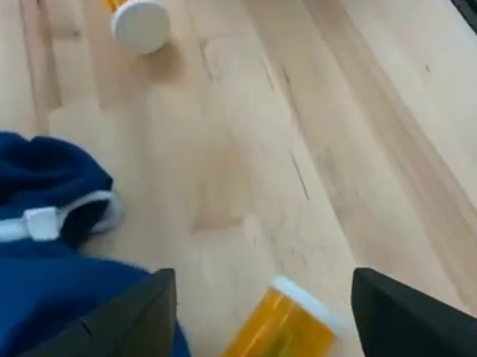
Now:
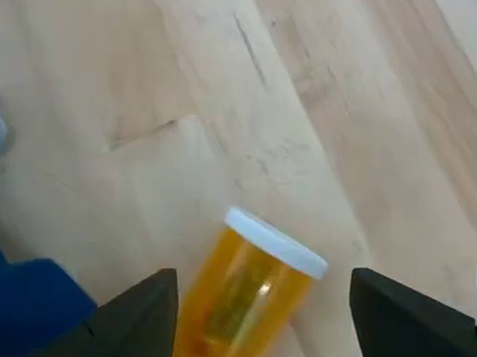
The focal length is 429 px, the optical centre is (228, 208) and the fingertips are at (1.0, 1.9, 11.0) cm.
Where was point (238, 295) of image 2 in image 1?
[272, 349]
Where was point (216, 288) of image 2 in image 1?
[257, 340]
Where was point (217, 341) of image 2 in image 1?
out of view
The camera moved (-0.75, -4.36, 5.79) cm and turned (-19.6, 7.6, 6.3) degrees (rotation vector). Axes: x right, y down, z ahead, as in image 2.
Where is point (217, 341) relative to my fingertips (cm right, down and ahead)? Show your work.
Same point in image 1: out of view, so can't triangulate
Depth by eye ≈ 16.2 cm
Right of the camera = (x − centre x) × depth / focal length = (217 − 228) × 16.2 / 429 = -0.4 cm
Down from the camera = (y − centre y) × depth / focal length = (341 − 208) × 16.2 / 429 = 5.0 cm
Offset = (right, down, depth) − fingertips = (-0.4, 5.0, 16.2) − (1.0, 1.9, 11.0) = (-1.4, 3.1, 5.2) cm
Is that point where the fingertips would close? no
